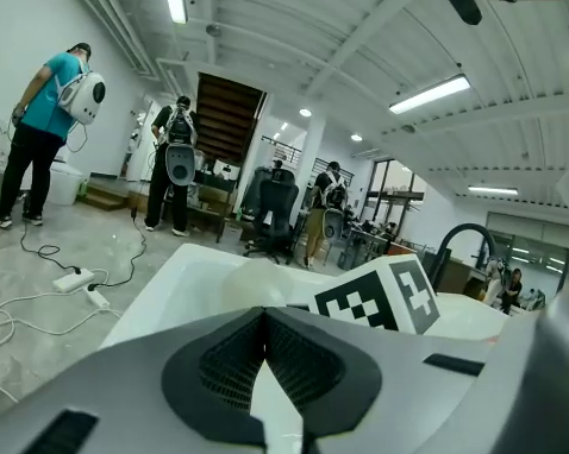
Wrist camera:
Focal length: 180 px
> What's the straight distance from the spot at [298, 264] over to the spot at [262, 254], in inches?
Estimated: 21.3 inches.
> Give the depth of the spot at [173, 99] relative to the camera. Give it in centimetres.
Around 321.5 centimetres.
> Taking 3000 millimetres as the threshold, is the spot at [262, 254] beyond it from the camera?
no
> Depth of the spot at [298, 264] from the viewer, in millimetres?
That's 2532 millimetres.
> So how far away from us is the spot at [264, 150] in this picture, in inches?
Somewhere near 160.3 inches.
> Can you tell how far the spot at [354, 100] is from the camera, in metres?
Approximately 2.588 metres.
